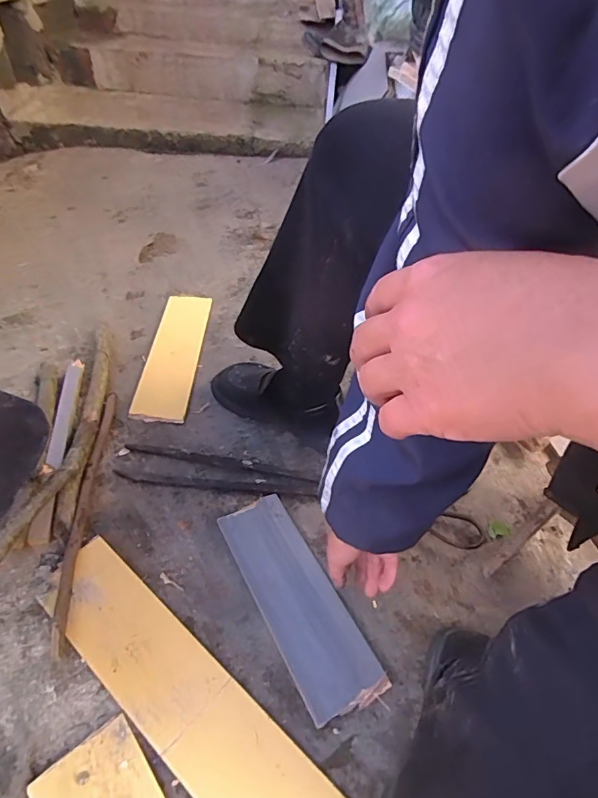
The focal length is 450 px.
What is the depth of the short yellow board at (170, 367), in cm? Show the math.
Edge pixels: (185, 295), (156, 421)
Real size ≈ 23.0 cm
Size in the image = sqrt((185 - 156)^2 + (421 - 295)^2) = 129 px
Distance from the camera = focal length * real size / size in the image = 450 * 23.0 / 129 = 80.2 cm
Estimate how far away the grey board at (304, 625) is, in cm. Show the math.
Edge pixels: (253, 503), (355, 709)
Real size ≈ 26.7 cm
Size in the image = sqrt((355 - 253)^2 + (709 - 503)^2) = 230 px
Distance from the camera = focal length * real size / size in the image = 450 * 26.7 / 230 = 52.2 cm
